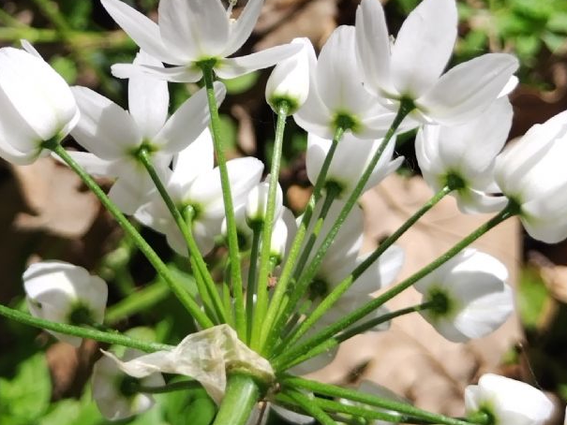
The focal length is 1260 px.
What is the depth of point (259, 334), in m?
0.13
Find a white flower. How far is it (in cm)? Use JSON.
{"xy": [196, 33], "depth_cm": 12.9}
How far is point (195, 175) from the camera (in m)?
0.15
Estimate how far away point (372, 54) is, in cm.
12.5
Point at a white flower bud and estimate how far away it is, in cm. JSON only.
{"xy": [556, 174], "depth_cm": 13.1}
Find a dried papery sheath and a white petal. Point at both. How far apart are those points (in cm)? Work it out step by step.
Dried papery sheath: at (201, 360), depth ≈ 12.5 cm
White petal: at (425, 44), depth ≈ 12.5 cm
Difference across the image ≈ 3.8 cm
Depth difference = 12.5 − 12.5 = 0.0 cm
Straight-line distance = √(difference across the image² + depth difference²) = √(3.8² + 0.0²) = 3.8 cm
